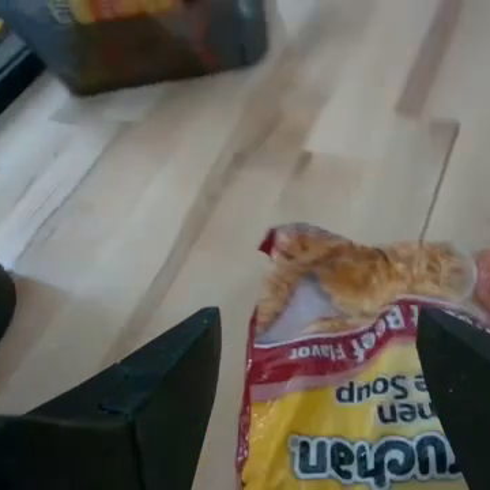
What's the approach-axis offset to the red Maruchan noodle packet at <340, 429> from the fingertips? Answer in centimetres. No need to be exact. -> Approx. 2 cm.
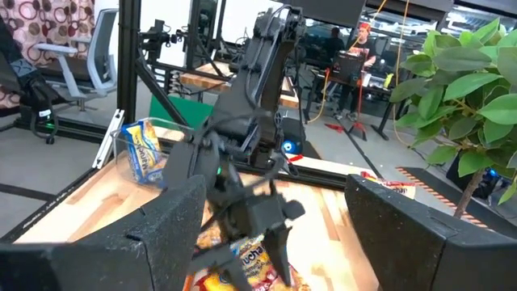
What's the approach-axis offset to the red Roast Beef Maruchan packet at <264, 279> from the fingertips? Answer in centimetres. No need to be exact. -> Approx. 19 cm.
